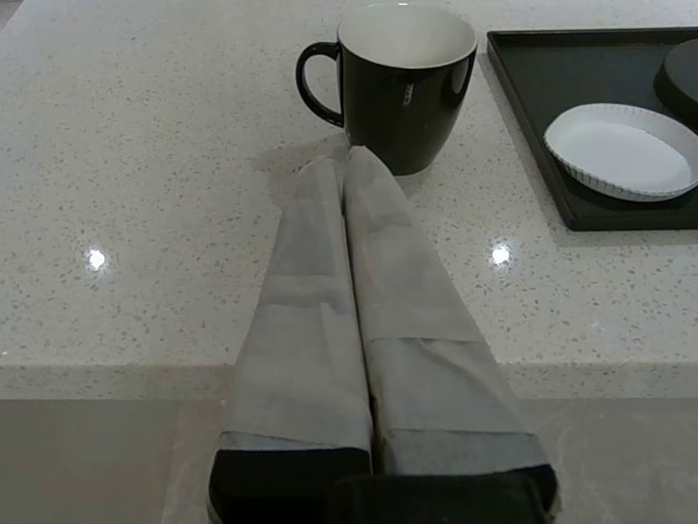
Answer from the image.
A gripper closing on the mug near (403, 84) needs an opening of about 0.097 metres.
